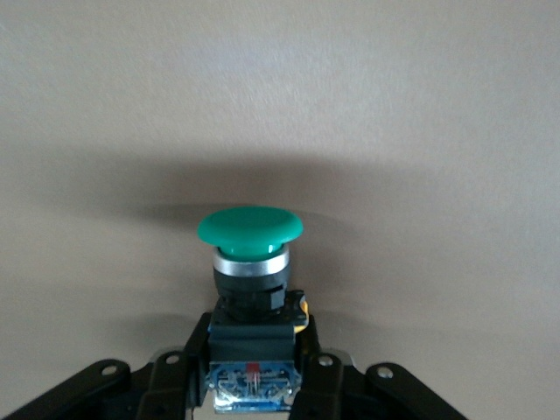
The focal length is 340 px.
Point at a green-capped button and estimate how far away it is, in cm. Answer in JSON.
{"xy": [248, 234], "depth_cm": 11.6}
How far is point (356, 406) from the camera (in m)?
0.105
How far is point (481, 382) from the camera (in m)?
0.165
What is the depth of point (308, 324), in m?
0.143
